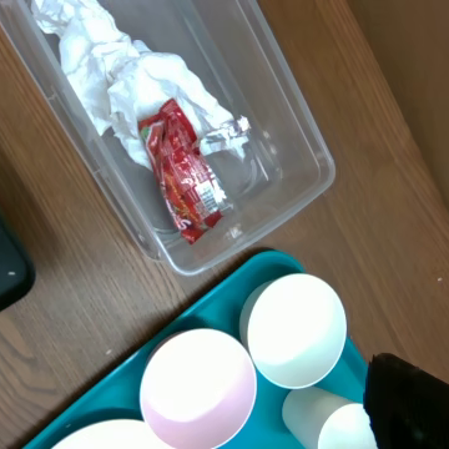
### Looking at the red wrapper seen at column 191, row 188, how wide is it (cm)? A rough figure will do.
Approximately 5 cm

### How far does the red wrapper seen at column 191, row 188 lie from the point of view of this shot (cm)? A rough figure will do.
Approximately 41 cm

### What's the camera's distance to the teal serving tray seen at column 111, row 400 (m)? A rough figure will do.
Approximately 0.41 m

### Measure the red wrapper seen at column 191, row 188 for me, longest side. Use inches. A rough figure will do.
Approximately 5 in

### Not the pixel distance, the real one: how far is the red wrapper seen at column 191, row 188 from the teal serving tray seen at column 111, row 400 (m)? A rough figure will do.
Approximately 0.23 m

